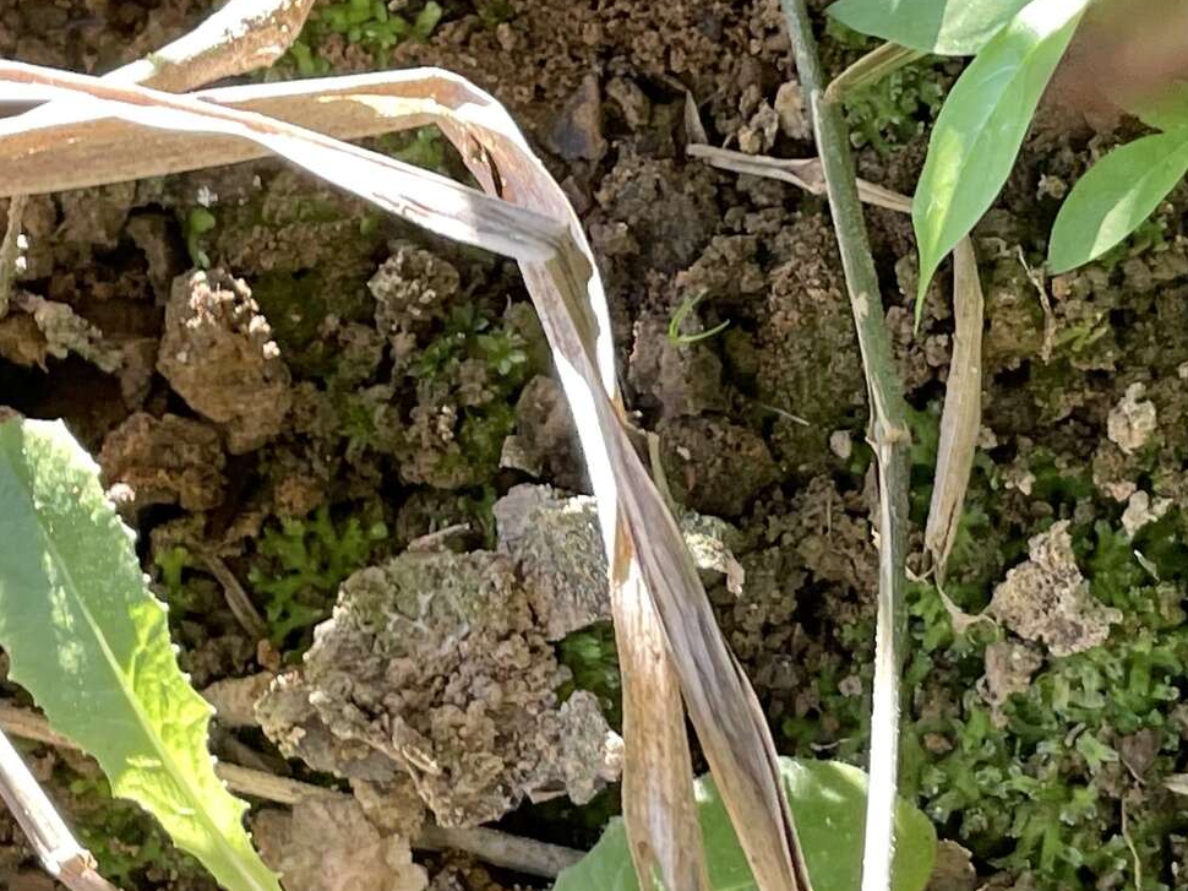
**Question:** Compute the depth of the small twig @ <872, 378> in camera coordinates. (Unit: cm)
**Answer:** 23.4 cm.

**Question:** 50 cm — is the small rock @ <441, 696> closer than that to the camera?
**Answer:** Yes.

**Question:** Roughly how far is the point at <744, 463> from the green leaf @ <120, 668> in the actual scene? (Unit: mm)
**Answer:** It's about 60 mm.

